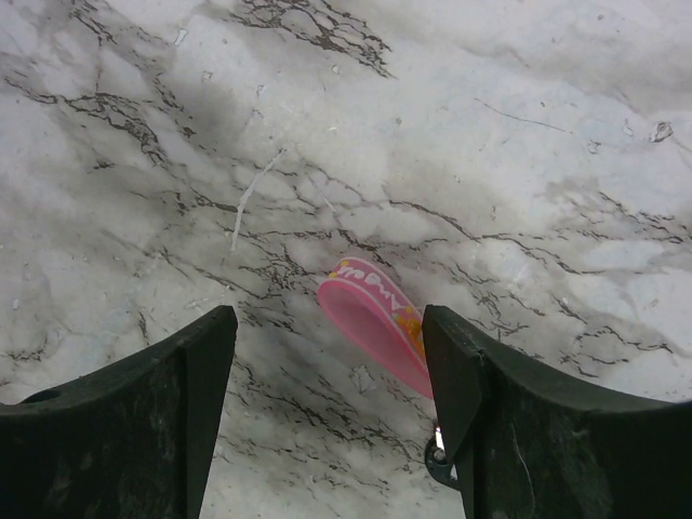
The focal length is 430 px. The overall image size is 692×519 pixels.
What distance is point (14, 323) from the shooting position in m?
0.17

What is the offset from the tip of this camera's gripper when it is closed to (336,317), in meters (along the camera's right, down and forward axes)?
(0.003, 0.002, 0.008)

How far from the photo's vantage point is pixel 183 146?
16.1cm

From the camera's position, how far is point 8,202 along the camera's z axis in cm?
16.5

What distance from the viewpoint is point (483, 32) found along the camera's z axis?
0.15 m

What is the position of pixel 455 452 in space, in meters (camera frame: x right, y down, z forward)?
(0.028, 0.050, 0.110)

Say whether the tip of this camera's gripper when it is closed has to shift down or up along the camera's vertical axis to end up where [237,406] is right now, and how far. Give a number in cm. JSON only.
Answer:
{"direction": "down", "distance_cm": 4.0}

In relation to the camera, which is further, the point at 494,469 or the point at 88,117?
the point at 88,117

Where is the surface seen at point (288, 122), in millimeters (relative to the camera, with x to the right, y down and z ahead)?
(-22, -52, 158)

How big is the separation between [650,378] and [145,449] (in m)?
0.18

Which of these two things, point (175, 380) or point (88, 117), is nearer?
point (175, 380)

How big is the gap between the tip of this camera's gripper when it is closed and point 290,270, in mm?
26

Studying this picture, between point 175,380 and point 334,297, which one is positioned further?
point 334,297

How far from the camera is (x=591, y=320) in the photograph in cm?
16.3

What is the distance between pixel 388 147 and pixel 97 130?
0.11 metres

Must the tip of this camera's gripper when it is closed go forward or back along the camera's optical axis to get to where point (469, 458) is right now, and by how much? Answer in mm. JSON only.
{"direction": "back", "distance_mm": 50}

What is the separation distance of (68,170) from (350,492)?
17.0 centimetres

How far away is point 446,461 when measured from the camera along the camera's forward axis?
0.17m

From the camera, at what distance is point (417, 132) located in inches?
6.20

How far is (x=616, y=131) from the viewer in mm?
155

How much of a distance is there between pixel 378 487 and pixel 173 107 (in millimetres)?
170

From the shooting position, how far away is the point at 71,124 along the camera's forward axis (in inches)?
6.34

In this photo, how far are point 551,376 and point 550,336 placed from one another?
89 millimetres

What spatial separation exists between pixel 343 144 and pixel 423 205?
0.04m

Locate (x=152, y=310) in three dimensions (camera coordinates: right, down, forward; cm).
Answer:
(-7.7, 2.0, 16.8)
